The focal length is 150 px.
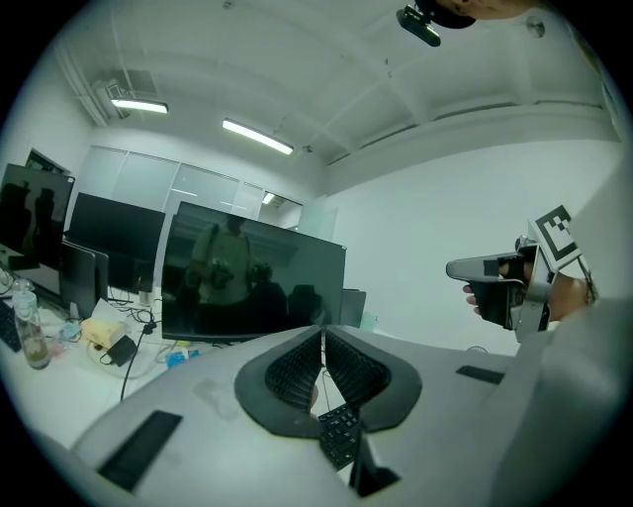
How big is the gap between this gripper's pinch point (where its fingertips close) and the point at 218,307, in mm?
369

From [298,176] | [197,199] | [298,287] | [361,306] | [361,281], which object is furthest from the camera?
[298,176]

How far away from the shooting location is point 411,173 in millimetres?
1565

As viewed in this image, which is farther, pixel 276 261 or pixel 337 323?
pixel 337 323

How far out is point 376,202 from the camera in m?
1.952

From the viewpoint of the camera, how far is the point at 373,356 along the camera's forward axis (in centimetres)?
6.1

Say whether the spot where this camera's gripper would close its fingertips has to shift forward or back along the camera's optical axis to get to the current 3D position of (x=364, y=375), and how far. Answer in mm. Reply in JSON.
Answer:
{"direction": "back", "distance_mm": 46}

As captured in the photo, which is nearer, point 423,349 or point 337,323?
point 423,349

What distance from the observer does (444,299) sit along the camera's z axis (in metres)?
1.046

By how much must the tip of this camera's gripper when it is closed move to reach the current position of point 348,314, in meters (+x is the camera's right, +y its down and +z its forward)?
(0.145, 0.276, 0.647)

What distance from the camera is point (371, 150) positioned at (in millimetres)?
2412

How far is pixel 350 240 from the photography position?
2190 mm

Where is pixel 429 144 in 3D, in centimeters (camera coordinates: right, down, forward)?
(150.6, -149.4, 149.8)

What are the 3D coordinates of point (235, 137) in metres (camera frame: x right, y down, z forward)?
(-1.630, -2.247, 2.239)

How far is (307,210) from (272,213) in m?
0.768

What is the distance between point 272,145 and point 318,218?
1488mm

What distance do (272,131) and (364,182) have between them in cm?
211.2

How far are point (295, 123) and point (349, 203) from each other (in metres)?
1.859

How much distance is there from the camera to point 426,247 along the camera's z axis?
1.290m

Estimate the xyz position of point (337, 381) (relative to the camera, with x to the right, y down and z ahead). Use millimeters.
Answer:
(13, 93, 88)

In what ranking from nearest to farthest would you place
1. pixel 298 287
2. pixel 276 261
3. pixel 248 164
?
pixel 276 261, pixel 298 287, pixel 248 164

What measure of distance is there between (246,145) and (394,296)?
353.7cm

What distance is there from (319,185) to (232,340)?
3.605m

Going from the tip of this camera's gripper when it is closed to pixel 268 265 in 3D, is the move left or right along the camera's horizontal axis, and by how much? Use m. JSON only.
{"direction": "left", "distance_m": 0.162}

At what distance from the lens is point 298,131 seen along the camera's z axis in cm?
244.0

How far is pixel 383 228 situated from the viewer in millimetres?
1775

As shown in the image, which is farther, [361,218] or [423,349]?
[361,218]
